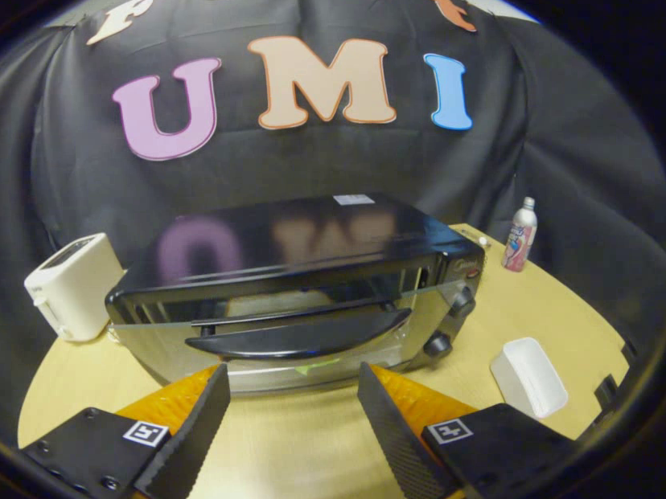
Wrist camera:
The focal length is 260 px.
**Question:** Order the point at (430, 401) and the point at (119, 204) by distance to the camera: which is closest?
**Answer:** The point at (430, 401) is closest.

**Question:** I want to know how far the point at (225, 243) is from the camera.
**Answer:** Its depth is about 8.9 in.

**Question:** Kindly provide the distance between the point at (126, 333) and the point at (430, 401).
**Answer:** My estimate is 7.5 in.

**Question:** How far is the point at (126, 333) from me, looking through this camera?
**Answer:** That's 5.1 in.

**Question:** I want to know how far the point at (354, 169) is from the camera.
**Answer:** The point at (354, 169) sits about 25.3 in away.

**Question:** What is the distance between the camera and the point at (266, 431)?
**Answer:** 8.0 in or so.

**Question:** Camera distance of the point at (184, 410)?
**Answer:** Looks like 2.9 in.

